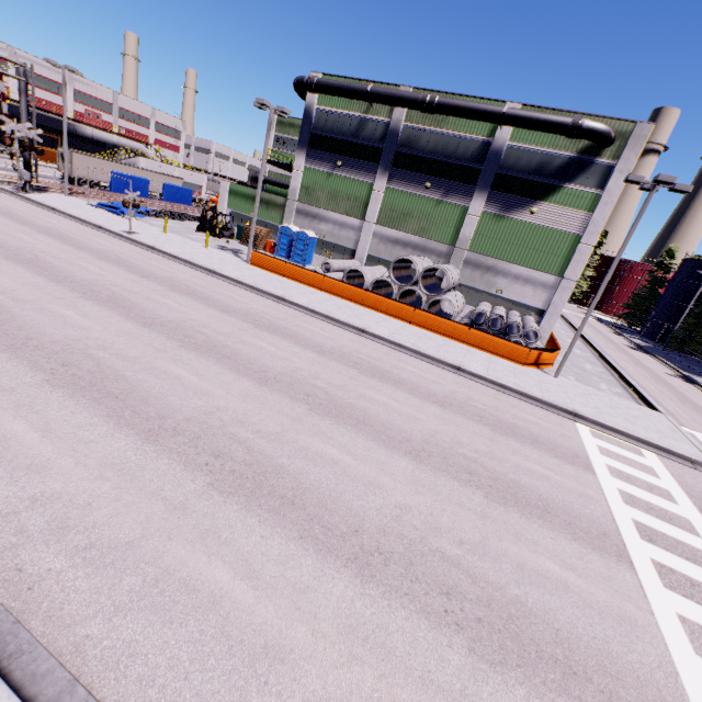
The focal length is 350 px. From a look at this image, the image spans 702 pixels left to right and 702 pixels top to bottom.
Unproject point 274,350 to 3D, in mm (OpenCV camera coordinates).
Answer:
(-2845, -20, 13102)

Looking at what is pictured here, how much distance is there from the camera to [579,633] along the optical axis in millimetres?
5816

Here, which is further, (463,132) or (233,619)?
(463,132)

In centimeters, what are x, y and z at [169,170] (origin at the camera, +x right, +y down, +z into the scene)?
(-3850, -3827, 7444)

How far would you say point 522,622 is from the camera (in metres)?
5.73

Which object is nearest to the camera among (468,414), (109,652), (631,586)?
(109,652)

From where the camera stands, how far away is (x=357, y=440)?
920 cm

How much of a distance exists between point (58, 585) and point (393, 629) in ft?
14.9

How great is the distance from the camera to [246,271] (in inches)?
897

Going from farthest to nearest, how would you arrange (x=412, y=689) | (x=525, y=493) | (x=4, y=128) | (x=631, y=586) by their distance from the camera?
(x=4, y=128), (x=525, y=493), (x=631, y=586), (x=412, y=689)

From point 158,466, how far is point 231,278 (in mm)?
15437

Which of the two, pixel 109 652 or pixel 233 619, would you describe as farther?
pixel 233 619

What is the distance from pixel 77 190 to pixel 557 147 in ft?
146

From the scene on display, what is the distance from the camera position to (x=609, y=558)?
7617 millimetres

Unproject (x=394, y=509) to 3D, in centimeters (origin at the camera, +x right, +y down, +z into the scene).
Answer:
(90, 329, 728)

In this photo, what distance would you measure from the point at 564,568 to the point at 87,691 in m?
7.82

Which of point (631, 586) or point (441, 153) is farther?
point (441, 153)

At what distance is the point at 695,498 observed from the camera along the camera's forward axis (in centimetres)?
1116

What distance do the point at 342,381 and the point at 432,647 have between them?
26.3 feet

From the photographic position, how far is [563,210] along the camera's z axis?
24.5 meters

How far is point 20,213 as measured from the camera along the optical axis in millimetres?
22250

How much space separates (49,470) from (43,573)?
2.01 metres

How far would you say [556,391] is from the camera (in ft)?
55.1
